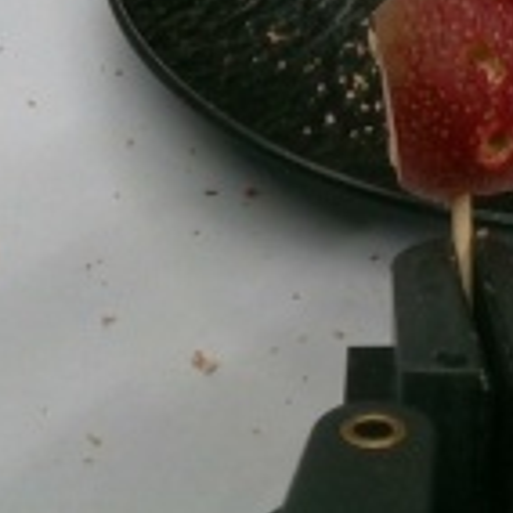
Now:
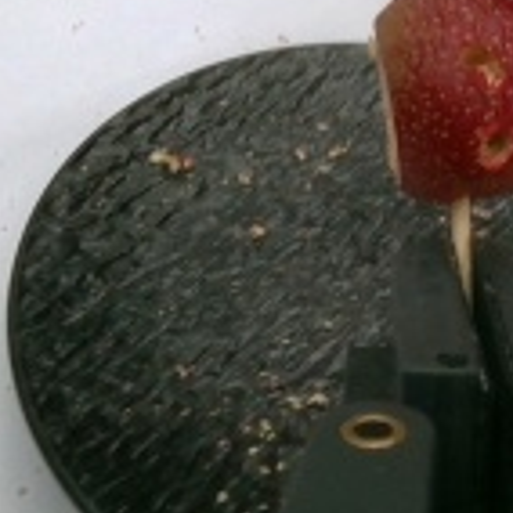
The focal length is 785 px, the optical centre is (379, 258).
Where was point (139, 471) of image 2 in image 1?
[250, 96]
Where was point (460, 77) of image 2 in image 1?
moved
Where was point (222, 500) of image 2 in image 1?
[330, 122]
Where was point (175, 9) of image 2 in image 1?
out of view
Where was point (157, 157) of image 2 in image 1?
out of view
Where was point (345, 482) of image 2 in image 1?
on the gripper
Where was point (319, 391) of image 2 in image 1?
hidden
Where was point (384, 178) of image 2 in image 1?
out of view
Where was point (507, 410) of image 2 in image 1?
on the gripper
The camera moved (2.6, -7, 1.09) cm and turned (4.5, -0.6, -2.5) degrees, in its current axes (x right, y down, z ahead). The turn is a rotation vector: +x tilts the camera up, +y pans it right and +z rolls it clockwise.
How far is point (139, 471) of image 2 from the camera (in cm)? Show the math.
Match in image 1: (250, 96)
Lens distortion: small
Corrected for the turn = (250, 96) rotated by (-4.5, 0.6, 2.5) degrees = (266, 154)
Shift in y = 154 - 471 = -317 px
Pixels from centre = 154 - 258 = -104 px
Depth = (focal length * move down - pixels from centre * move ahead) / shift = (785 * (-7) - (-104) * 1.09) / (-317) = (-5495 - (-113.36)) / (-317) = -5381.64 / (-317) = 17.0 cm
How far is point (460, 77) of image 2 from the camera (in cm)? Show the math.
Match in image 1: it moved, so can't triangulate
Depth ~ 8.2 cm
